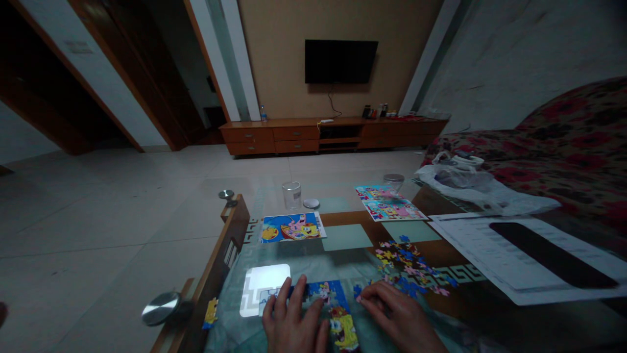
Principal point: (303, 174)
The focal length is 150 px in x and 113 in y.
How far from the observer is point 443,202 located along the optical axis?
571 millimetres

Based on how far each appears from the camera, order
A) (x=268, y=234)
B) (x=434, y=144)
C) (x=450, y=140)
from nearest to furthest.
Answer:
(x=268, y=234), (x=450, y=140), (x=434, y=144)

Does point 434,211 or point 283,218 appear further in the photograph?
point 434,211

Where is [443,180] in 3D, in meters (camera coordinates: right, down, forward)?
(0.522, 0.029, 0.570)

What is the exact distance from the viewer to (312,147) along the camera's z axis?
5.549 feet

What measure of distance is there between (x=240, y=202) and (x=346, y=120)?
1598 millimetres

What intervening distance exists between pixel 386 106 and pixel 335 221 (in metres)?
1.937

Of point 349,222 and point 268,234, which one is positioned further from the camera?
point 349,222

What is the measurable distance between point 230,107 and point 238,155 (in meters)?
0.681

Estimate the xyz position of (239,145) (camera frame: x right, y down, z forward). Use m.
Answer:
(-0.664, -0.402, 1.586)

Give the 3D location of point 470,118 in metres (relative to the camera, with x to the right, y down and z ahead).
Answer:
(1.605, -0.715, 1.466)

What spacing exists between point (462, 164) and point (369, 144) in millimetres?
1338

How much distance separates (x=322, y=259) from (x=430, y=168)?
605mm

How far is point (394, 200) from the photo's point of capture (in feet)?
1.688

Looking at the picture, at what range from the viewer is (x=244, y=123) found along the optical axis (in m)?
1.758

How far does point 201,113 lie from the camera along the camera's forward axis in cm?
253.7

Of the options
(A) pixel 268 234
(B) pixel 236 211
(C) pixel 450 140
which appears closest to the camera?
(A) pixel 268 234

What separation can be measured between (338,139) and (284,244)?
1.493 m

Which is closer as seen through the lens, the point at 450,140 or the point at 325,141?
the point at 450,140

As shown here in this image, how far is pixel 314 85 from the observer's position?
160.9 centimetres

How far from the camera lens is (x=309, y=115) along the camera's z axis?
1.781 m

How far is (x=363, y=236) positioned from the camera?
39.8 cm

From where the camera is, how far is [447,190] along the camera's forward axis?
53.4 cm
